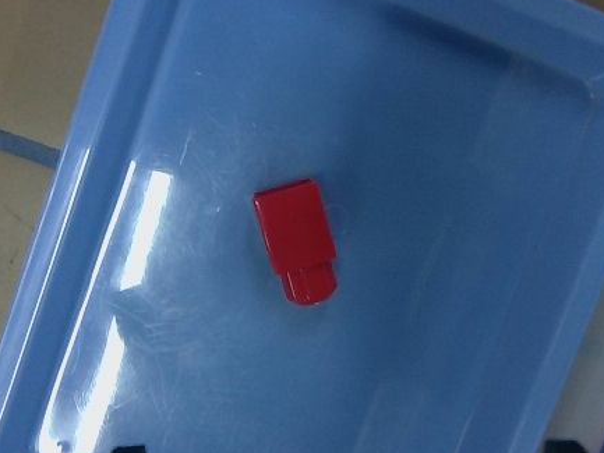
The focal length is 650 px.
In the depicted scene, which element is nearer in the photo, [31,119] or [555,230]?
[31,119]

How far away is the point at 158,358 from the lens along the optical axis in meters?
0.329

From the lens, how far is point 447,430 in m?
0.349

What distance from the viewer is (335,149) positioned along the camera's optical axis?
32.7cm

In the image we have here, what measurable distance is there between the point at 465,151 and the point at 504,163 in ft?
0.071

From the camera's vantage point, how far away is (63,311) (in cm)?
31.1

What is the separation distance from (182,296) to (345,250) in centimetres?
8.6

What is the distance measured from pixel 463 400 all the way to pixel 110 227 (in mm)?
206

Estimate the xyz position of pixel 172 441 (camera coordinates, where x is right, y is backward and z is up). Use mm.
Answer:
(-67, -335, -112)

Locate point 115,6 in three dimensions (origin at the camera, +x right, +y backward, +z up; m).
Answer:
(-0.081, -0.280, 0.096)

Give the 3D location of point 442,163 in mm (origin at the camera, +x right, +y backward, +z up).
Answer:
(72, -332, 32)

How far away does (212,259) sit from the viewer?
1.073ft

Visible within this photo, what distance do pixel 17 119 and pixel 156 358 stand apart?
0.137 metres

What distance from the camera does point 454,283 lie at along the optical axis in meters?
0.340

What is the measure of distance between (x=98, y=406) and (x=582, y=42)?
0.297 m

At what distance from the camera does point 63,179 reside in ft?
0.941

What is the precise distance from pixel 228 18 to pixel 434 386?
0.217 m

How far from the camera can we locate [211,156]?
321 millimetres

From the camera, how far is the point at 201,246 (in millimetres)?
325

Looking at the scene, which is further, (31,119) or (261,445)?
(261,445)
